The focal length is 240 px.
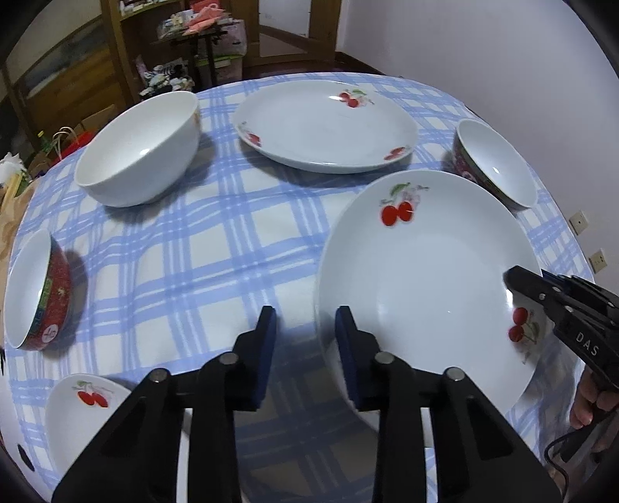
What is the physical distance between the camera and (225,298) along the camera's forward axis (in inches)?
5.58

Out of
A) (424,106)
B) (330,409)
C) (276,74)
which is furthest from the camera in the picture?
(276,74)

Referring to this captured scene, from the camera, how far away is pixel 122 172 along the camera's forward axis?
0.405 feet

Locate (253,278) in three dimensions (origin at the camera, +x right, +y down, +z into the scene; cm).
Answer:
(-3.4, 1.7, 14.8)

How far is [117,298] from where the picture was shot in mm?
135

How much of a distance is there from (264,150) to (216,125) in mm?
111

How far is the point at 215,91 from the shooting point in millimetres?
271

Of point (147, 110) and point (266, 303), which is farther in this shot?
point (147, 110)

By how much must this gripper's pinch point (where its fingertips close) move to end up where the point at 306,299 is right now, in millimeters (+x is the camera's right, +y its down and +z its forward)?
(1, -6, 15)

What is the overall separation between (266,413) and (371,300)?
9.4 cm

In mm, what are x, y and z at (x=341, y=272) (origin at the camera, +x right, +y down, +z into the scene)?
(20, 12, 136)

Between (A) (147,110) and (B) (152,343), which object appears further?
(A) (147,110)

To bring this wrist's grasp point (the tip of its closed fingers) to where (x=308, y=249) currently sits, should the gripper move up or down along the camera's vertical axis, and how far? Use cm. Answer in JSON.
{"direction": "up", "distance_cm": 3.6}

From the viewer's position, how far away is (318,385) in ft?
0.406

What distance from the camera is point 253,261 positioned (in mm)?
153

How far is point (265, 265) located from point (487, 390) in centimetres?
18.0

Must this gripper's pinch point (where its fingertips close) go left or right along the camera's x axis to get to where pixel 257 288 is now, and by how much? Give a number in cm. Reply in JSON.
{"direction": "left", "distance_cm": 3.1}

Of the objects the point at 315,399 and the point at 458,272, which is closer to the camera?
the point at 315,399

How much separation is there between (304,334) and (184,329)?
0.076 metres

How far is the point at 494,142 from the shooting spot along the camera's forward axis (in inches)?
7.48

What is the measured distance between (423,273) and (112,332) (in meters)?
0.227

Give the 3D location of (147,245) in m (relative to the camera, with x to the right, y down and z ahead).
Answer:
(-0.124, -0.005, 0.157)

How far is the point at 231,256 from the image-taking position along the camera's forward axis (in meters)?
0.154

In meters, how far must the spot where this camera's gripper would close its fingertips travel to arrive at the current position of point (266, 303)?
0.027

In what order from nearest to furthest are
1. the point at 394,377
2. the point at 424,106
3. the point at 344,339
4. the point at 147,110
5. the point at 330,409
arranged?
the point at 394,377
the point at 344,339
the point at 330,409
the point at 147,110
the point at 424,106

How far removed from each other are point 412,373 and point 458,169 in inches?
7.85

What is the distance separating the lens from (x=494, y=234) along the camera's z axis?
0.150 metres
